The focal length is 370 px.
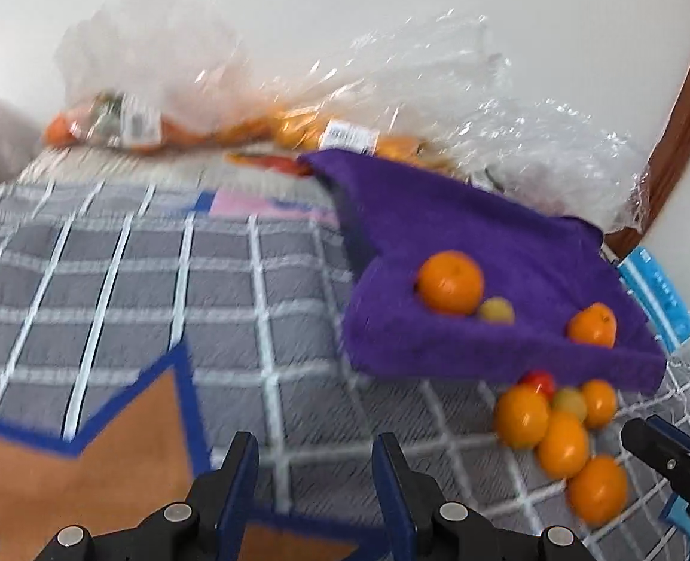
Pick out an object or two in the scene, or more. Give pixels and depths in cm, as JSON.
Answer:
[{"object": "purple towel", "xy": [500, 232], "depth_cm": 36.2}]

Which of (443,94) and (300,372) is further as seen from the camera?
(443,94)

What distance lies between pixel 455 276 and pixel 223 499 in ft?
0.56

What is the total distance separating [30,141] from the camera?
1.082 ft

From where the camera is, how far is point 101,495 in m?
0.09

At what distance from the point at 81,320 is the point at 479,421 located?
209mm

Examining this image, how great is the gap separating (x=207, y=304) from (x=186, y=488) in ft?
0.31

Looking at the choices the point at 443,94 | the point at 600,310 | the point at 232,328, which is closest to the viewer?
the point at 232,328

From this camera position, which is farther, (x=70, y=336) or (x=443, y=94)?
(x=443, y=94)

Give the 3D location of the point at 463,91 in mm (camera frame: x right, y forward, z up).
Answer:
(143, 387, 232)

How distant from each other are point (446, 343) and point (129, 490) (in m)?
0.15

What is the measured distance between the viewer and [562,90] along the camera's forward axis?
44.1 centimetres

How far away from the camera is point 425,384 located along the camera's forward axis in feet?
0.59

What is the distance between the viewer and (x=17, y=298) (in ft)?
0.45

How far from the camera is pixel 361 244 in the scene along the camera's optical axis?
0.23m

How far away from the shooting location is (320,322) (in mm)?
183

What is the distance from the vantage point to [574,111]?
1.072 ft

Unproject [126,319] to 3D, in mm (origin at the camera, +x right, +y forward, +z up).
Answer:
(-105, 154, -15)
